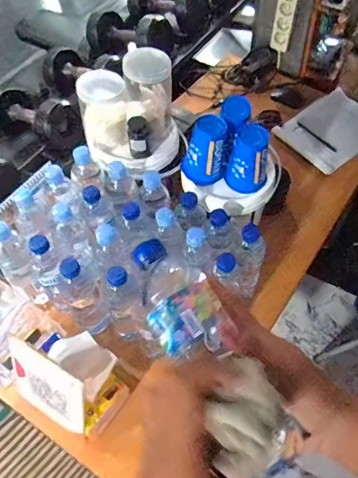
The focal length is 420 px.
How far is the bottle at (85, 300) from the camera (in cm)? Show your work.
Endpoints: (64, 258), (100, 332)
Real span ≈ 15.4 cm
Span in pixels = √((100 - 64)² + (332 - 258)²) = 82 px
Distance from the camera = focal length · real span / span in pixels = 420 · 15.4 / 82 = 78.9 cm
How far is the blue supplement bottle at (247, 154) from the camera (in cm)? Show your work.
Endpoints: (261, 124), (240, 193)
Real span ≈ 14.2 cm
Span in pixels = √((261 - 240)² + (193 - 124)²) = 72 px
Distance from the camera = focal length · real span / span in pixels = 420 · 14.2 / 72 = 82.8 cm
